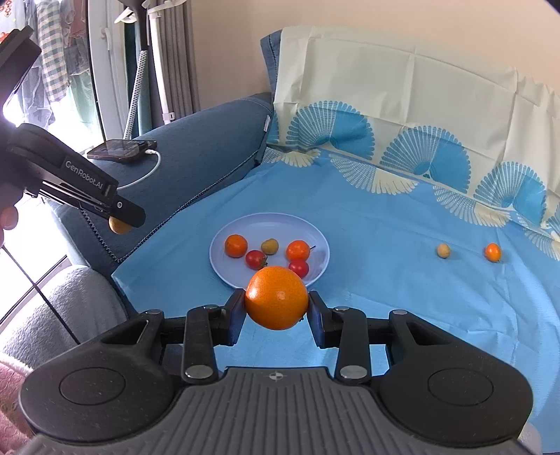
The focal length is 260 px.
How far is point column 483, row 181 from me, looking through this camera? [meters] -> Around 0.538 meters
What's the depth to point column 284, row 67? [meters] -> Around 0.648 meters
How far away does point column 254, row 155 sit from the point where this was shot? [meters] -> Around 0.699 meters
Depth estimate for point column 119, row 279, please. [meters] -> Around 0.321 meters
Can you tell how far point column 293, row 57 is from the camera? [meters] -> Around 0.621 meters
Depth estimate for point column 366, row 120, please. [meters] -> Around 0.615 meters
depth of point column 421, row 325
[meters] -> Around 0.077 meters
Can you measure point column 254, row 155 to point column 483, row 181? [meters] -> Around 0.650 meters
